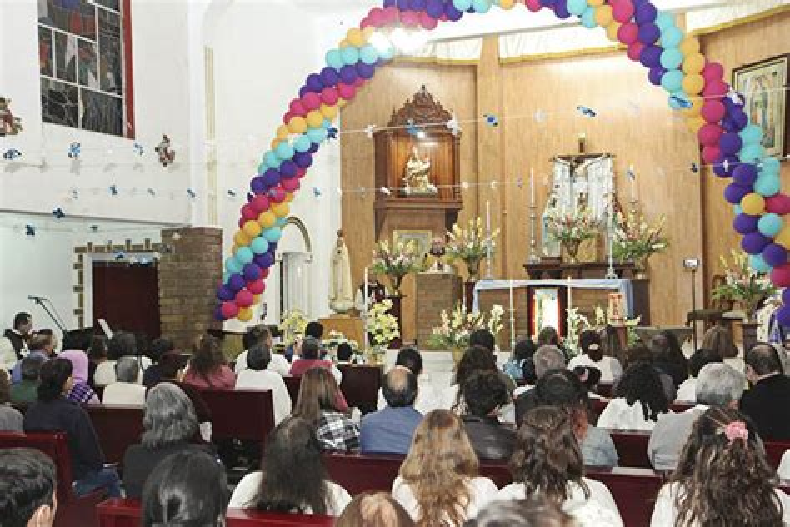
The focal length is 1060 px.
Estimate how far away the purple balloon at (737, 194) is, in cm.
1080.5
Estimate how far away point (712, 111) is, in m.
10.898
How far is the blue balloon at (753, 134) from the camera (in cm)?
1075.8
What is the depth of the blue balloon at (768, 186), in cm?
1057.0
